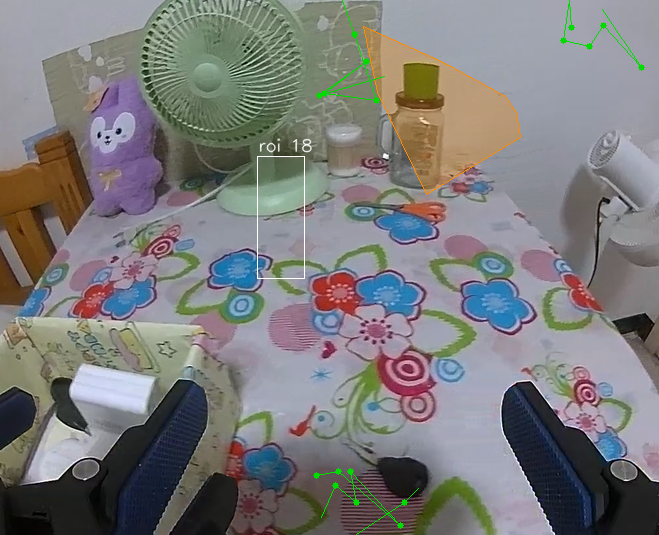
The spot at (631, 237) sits 61 cm from the camera.
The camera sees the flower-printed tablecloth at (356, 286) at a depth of 43 cm.
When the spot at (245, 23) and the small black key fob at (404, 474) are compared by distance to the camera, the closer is the small black key fob at (404, 474).
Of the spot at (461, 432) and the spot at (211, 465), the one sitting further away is the spot at (461, 432).
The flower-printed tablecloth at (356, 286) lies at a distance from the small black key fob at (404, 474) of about 22 cm.
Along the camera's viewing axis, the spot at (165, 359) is 27 cm out.
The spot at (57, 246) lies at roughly 73 cm from the camera.
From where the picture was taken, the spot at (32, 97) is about 54 cm away.
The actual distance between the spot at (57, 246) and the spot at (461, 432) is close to 84 cm.
